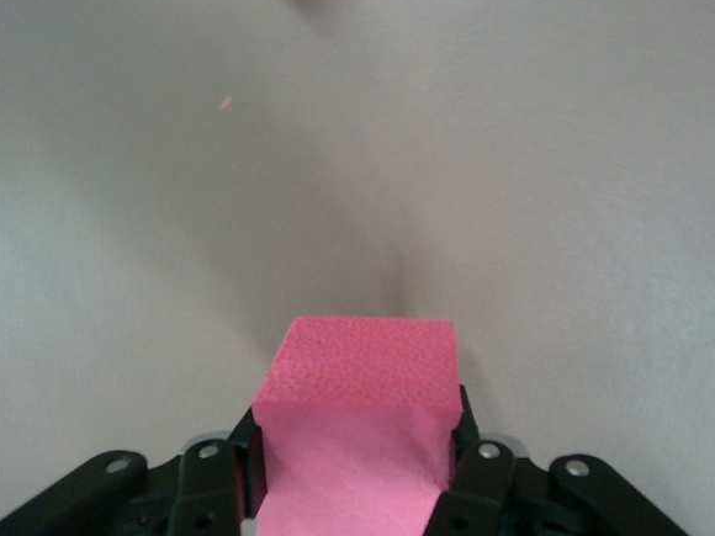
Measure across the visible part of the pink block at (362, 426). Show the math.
Real size ~ 5.0 cm
Edges: (261, 426), (454, 426)
Size in the image = 454 - 261 = 193 px
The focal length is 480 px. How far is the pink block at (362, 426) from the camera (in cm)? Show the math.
Distance from the camera = focal length * real size / size in the image = 480 * 5.0 / 193 = 12.4 cm
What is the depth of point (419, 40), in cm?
20.1
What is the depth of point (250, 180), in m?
0.225
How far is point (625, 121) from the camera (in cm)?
19.2
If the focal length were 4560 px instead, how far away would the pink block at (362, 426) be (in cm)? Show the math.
Distance from the camera = focal length * real size / size in the image = 4560 * 5.0 / 193 = 118.1 cm
